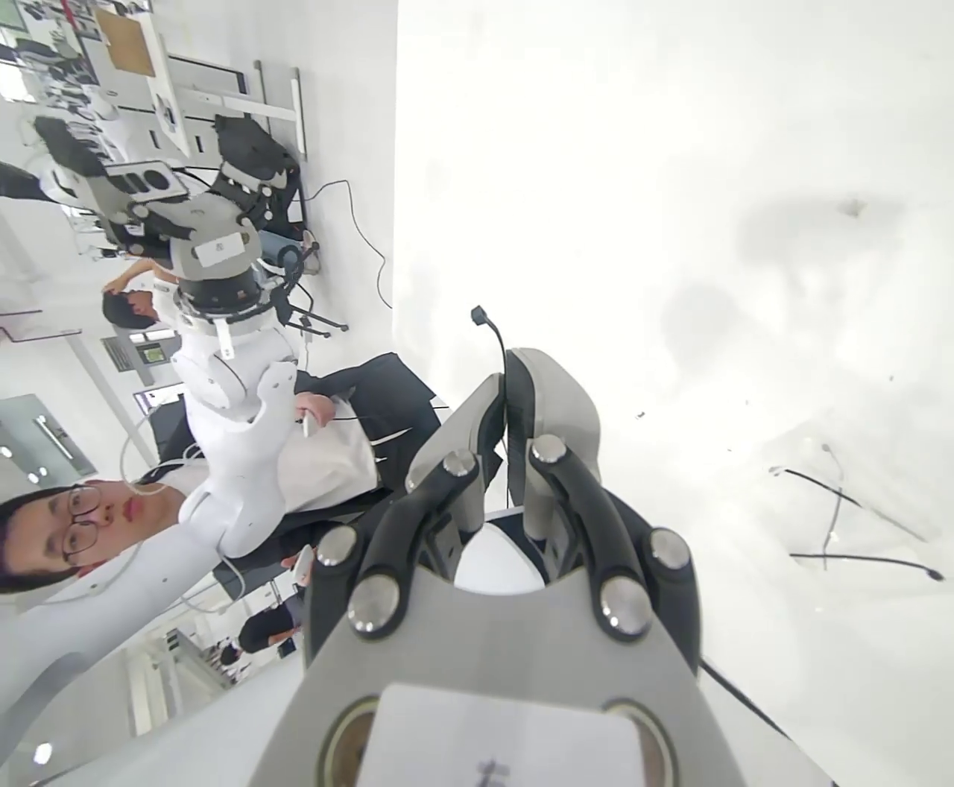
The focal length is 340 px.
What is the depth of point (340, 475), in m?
0.971
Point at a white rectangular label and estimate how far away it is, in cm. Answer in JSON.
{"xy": [428, 736], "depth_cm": 4.2}
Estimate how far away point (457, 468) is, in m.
0.083
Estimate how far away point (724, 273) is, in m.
0.249
